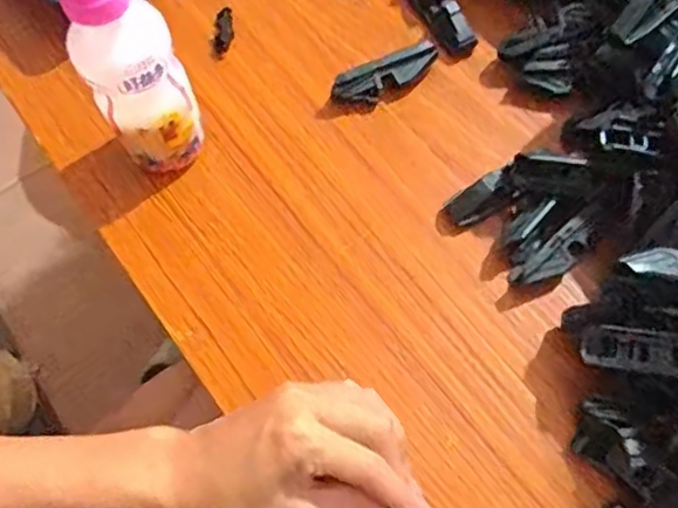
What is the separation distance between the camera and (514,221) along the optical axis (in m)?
0.403

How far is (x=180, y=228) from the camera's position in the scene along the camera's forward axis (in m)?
0.427

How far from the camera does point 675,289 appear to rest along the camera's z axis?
348mm

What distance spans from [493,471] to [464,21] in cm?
28.5

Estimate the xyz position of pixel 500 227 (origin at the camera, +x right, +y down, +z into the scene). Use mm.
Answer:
(94, -15, 407)

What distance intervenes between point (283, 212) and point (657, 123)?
217 millimetres

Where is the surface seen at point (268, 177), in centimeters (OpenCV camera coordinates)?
(-4.4, -4.8, 44.1)

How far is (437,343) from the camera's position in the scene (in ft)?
1.284

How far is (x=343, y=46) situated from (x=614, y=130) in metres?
0.200

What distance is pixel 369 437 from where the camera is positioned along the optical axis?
329 millimetres

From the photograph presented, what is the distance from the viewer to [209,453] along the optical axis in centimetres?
32.4

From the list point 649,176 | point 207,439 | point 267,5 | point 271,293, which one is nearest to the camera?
point 207,439

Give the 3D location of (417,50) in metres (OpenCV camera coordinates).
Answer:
(0.050, -0.130, 0.450)

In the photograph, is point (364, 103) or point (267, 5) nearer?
point (364, 103)

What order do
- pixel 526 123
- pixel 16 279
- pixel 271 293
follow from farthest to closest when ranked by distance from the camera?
pixel 16 279 → pixel 526 123 → pixel 271 293

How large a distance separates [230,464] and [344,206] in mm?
178

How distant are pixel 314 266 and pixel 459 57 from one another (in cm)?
17.5

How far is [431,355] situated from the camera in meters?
0.389

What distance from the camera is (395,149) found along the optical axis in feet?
1.468

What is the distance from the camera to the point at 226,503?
0.312 meters

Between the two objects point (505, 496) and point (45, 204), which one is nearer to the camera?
point (505, 496)

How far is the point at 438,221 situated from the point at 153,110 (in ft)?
0.577

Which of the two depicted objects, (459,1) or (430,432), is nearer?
(430,432)
